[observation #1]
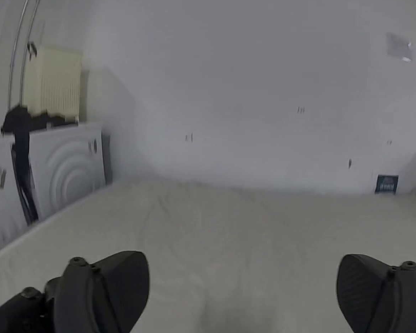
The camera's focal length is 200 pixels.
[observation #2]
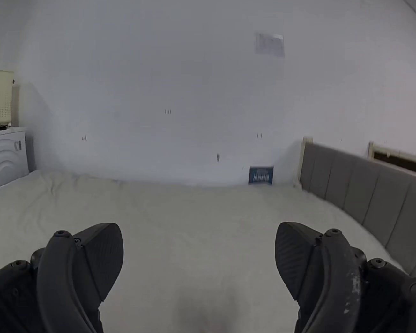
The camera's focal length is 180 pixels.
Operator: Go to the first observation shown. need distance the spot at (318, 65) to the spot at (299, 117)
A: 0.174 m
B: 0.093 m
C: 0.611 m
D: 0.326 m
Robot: D: 0.326 m
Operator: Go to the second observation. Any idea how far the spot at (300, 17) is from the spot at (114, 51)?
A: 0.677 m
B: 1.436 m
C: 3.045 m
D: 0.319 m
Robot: B: 1.436 m
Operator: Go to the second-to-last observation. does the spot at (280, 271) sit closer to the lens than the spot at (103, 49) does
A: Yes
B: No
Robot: A: Yes
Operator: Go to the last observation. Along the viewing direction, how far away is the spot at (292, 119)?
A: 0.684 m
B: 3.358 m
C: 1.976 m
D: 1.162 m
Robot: D: 1.162 m
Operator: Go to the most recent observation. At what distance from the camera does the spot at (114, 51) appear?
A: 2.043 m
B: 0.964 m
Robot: B: 0.964 m
